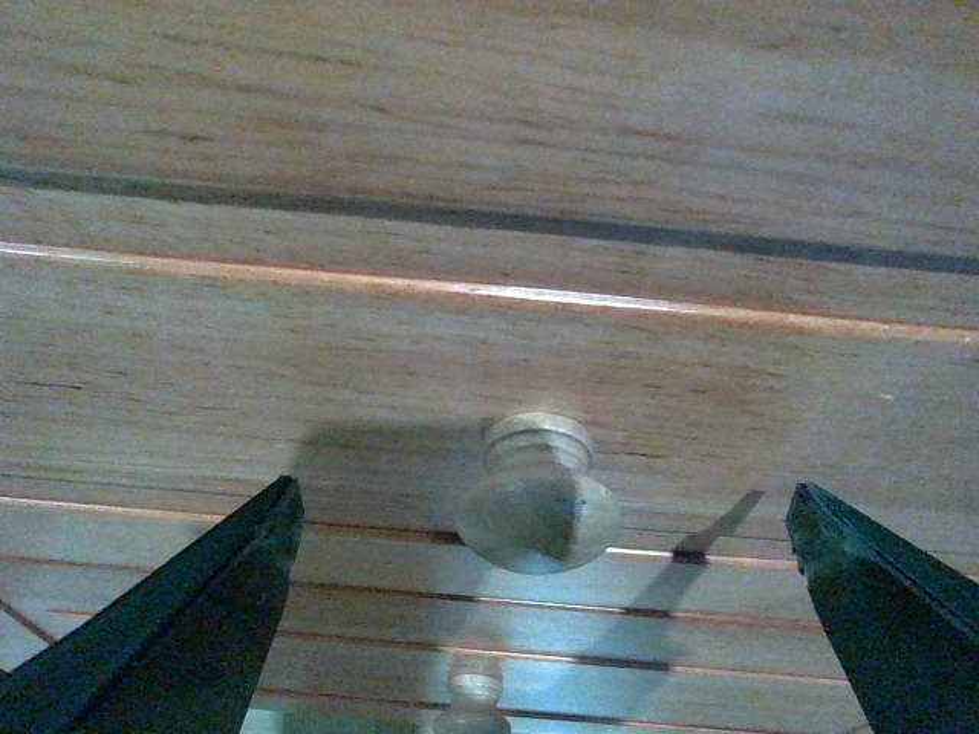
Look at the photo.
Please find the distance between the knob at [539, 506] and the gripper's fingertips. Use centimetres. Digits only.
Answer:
1.4
